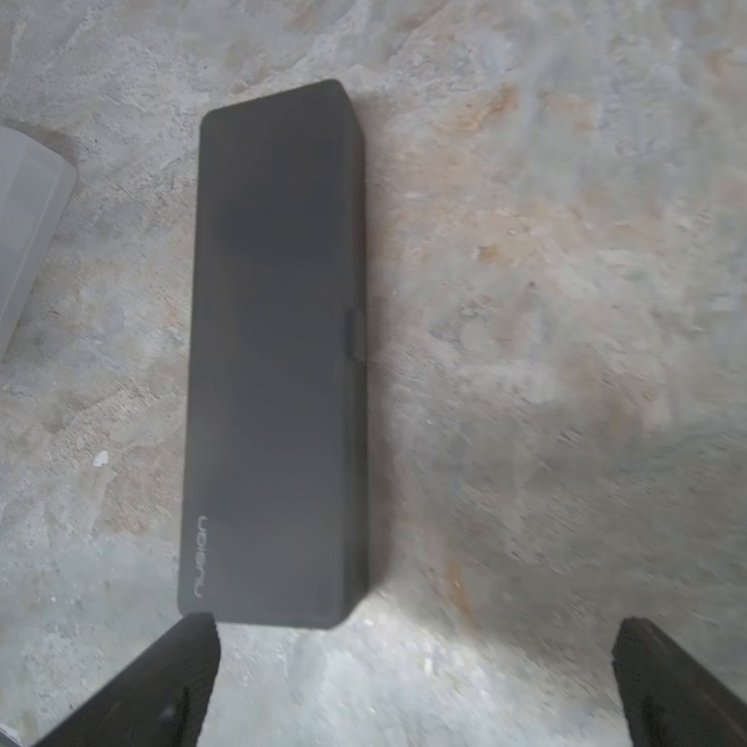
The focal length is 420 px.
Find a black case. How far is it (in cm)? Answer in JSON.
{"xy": [272, 548], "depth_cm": 15.4}
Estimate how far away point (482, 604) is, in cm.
15.6
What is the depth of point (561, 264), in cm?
16.5
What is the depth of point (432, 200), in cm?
18.2
